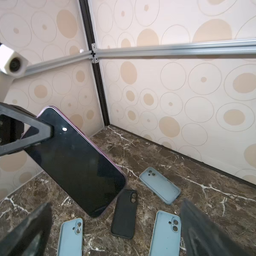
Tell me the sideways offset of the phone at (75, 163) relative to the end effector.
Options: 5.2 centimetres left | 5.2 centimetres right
5.2 centimetres left

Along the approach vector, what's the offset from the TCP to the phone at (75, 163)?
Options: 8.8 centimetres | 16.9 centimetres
8.8 centimetres

